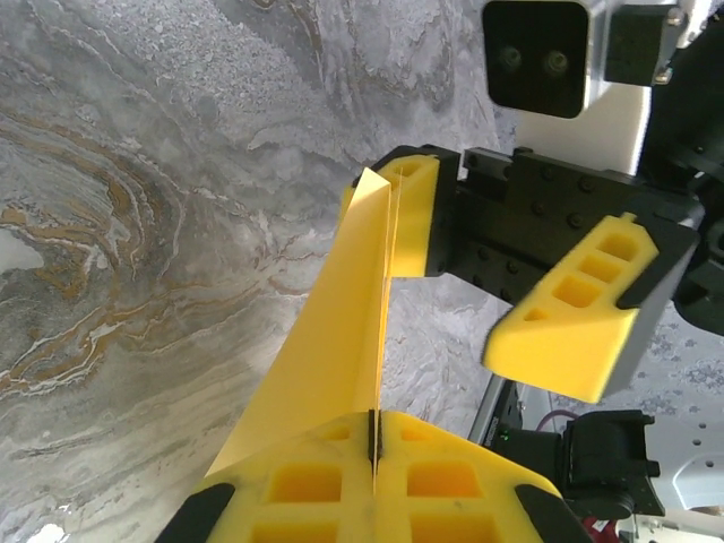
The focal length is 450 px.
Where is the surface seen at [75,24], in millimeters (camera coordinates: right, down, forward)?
(-93, -79, 140)

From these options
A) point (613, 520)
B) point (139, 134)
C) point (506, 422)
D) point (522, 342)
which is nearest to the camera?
point (522, 342)

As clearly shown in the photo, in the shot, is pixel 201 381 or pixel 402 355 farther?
pixel 402 355

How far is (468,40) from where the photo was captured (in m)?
0.52

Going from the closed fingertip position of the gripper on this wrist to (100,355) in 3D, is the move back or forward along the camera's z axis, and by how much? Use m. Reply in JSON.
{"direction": "forward", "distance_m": 0.045}

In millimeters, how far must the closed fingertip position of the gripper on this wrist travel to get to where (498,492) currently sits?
37

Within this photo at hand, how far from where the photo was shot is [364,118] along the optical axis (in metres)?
0.29

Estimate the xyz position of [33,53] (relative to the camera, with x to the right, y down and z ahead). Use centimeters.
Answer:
(-9.8, -6.4, 12.9)

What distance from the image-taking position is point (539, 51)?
5.97 inches

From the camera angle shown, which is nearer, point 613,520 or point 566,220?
point 566,220

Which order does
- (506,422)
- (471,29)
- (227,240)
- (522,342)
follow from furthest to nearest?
(471,29) > (506,422) > (227,240) > (522,342)

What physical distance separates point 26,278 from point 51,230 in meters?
0.02

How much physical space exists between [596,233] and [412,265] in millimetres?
80

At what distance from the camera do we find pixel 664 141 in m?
0.20

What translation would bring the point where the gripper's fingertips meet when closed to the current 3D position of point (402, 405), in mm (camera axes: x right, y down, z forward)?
(23, 58, 216)

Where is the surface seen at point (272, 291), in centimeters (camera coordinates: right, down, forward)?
(-4.4, 0.9, 20.7)

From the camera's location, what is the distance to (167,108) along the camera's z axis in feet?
0.55

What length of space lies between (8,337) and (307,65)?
19.3 centimetres

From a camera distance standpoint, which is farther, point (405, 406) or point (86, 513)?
point (405, 406)

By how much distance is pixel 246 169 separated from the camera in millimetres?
199

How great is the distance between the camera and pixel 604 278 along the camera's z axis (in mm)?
132

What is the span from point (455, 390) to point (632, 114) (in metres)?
0.29

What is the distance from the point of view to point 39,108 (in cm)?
12.9

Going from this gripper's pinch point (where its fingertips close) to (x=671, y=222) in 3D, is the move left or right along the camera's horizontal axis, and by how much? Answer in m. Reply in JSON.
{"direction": "right", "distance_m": 0.095}

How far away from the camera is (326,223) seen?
0.25 m

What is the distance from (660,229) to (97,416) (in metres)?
0.18

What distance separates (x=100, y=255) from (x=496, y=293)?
165 mm
